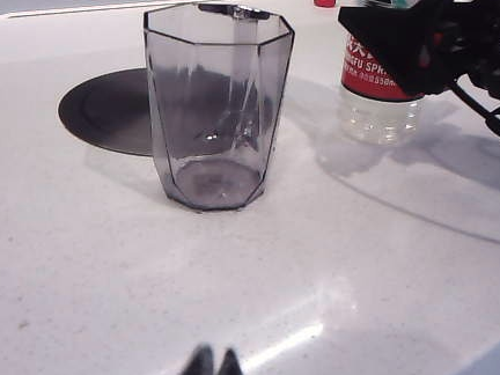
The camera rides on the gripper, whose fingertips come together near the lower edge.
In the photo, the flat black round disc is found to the left of the gripper.
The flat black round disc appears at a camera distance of 40.6 cm.
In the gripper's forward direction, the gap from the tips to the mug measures 18.4 cm.
